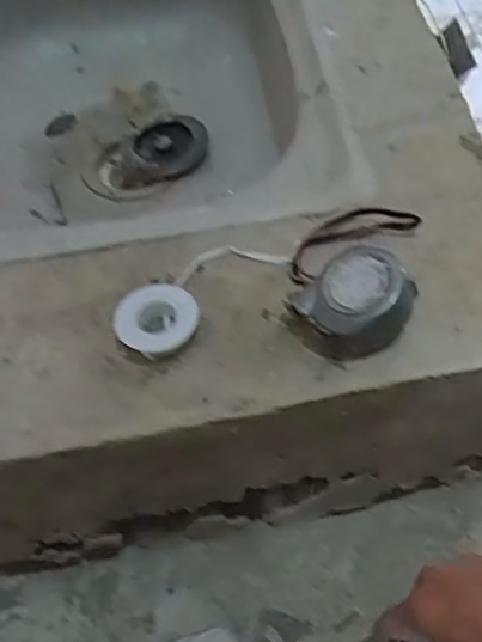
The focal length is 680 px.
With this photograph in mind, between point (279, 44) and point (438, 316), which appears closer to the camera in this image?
point (438, 316)

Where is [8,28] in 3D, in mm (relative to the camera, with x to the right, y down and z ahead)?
(-257, -328, 847)

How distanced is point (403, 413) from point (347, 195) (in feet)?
0.582

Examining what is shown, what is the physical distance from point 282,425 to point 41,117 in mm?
571

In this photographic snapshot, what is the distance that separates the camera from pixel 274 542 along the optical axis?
535 mm

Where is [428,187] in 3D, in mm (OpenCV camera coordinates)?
(142, -100, 510)

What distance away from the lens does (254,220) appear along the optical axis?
0.509 meters

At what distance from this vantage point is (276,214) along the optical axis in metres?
0.512

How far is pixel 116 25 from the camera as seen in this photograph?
854 mm

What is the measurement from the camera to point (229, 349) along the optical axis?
43.8cm

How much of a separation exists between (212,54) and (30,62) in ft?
0.686

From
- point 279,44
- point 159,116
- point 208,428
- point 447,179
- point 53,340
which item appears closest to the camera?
point 208,428

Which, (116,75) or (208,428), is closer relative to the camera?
(208,428)

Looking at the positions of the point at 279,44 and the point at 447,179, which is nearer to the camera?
the point at 447,179

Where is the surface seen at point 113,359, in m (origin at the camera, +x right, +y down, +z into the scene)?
(-0.079, 0.026, 0.446)

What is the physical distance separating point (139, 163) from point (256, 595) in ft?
1.514

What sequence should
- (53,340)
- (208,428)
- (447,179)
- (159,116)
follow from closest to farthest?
(208,428) < (53,340) < (447,179) < (159,116)

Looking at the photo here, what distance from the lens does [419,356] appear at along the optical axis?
41.7cm

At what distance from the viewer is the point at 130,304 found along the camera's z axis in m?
0.445

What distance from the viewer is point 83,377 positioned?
0.441 meters

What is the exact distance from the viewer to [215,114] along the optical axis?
77.7 centimetres

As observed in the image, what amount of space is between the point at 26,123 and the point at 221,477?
0.528 meters

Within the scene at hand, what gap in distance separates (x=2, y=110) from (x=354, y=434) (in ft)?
1.856
